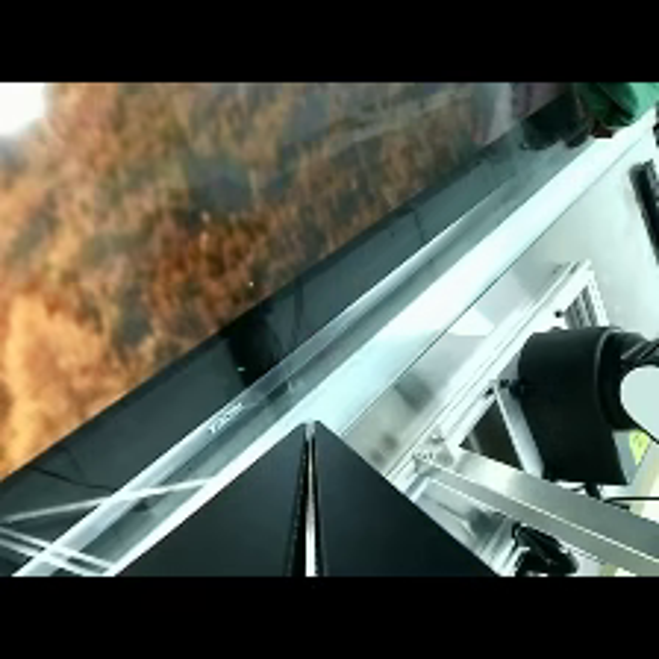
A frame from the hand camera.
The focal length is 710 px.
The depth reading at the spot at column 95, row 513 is 37.1 cm.
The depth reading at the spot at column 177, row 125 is 41.0 cm.
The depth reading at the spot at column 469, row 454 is 50.6 cm.
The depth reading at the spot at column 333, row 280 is 50.7 cm.
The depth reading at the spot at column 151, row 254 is 39.6 cm.
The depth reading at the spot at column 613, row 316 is 82.2 cm.
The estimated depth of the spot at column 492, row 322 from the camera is 63.4 cm.
